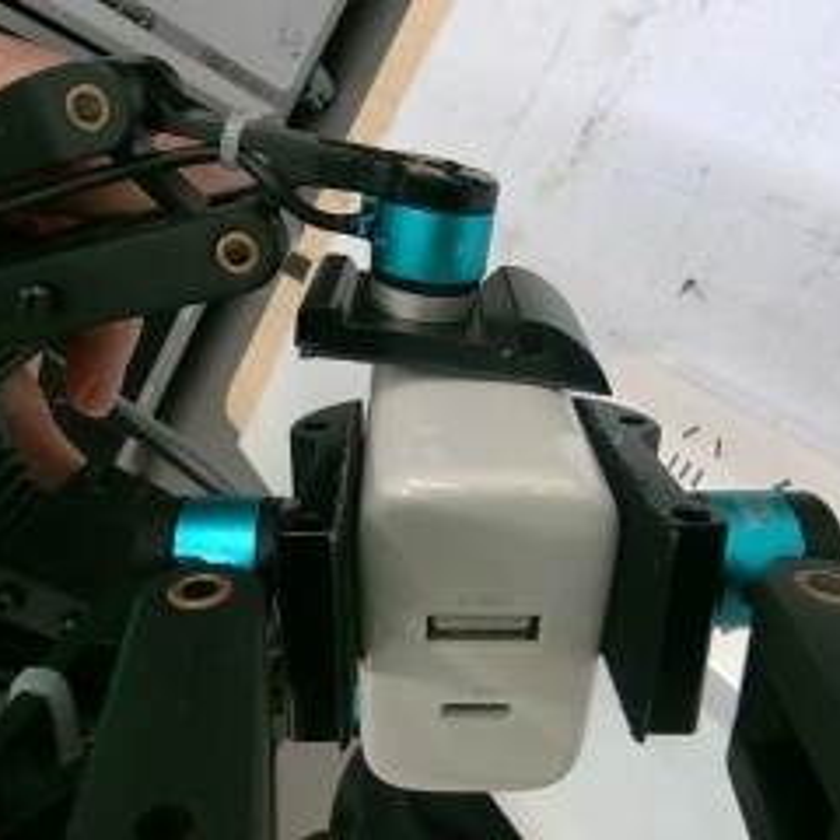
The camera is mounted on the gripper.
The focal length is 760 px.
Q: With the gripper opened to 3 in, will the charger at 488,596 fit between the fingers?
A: yes
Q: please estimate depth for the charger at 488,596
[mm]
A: roughly 86 mm
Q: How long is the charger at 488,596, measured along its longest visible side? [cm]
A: roughly 5.3 cm
